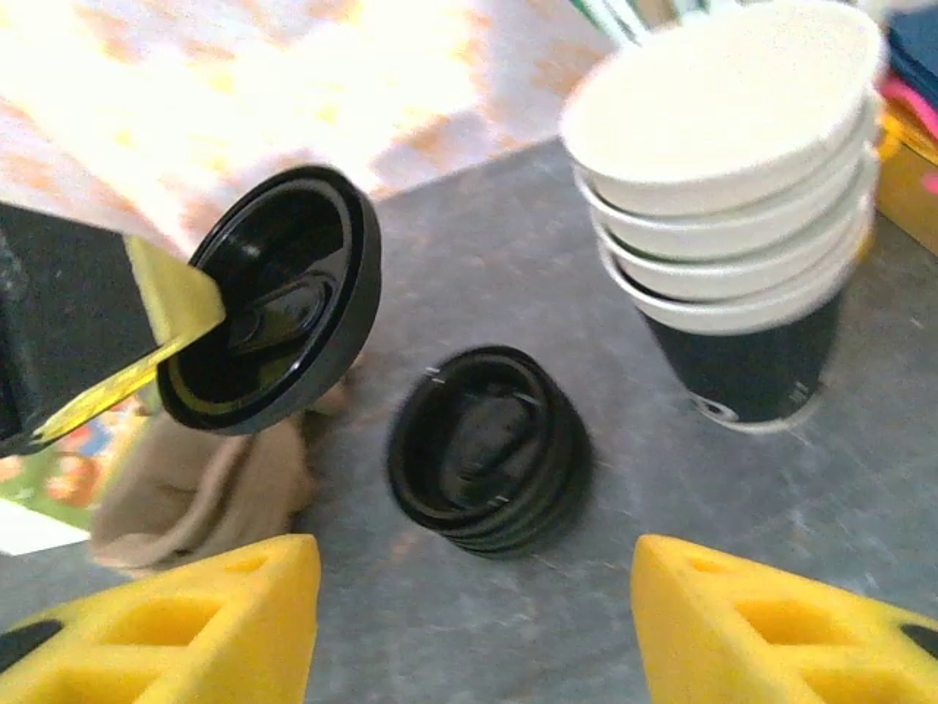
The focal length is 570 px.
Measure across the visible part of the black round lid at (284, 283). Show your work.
Physical span ≈ 8.6 cm
Edge pixels: (239, 433), (319, 168)
Span in the image = √((319 − 239)² + (433 − 168)²) = 277 px
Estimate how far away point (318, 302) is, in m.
0.184
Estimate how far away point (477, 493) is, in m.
0.258
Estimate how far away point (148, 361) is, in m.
0.169
